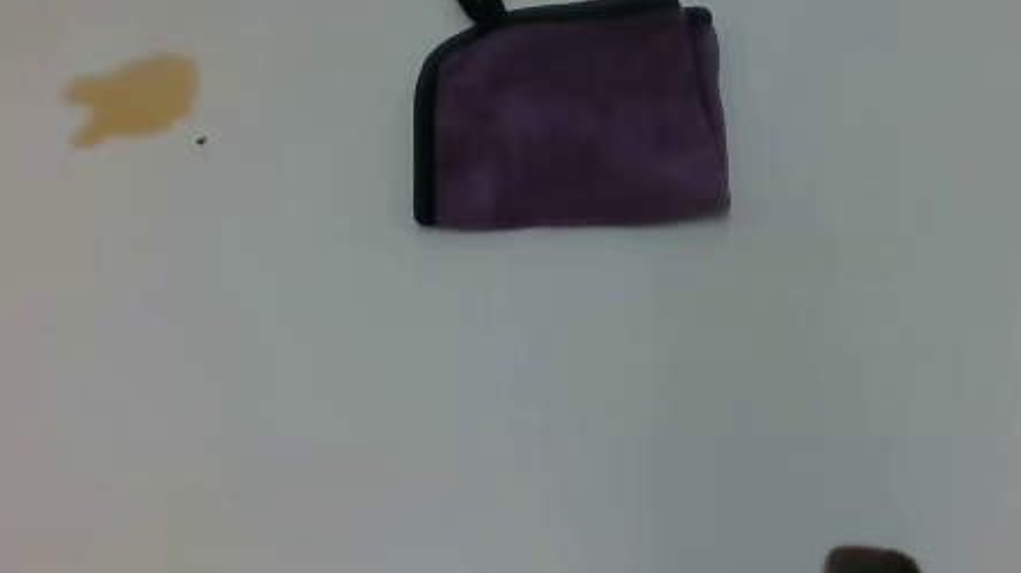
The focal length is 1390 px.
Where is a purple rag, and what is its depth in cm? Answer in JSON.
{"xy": [572, 115], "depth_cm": 57.6}
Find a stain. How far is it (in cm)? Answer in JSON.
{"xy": [140, 99], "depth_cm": 59.7}
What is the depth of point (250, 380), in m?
0.523
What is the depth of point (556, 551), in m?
0.486
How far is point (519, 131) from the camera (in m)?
0.572
